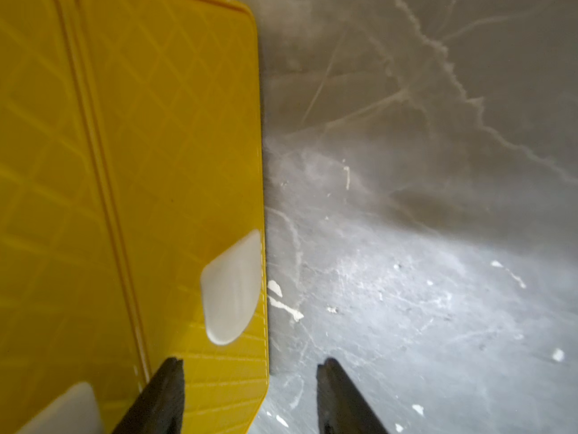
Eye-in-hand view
distance from camera to the spot at (498,380): 13.3 cm
shallower of the spot at (74,153) and the spot at (542,191): The spot at (74,153)
distance from the spot at (498,380) to the spot at (74,153): 16.1 cm
the spot at (437,293) observed depth: 12.9 cm
distance camera to the spot at (459,249): 12.0 cm
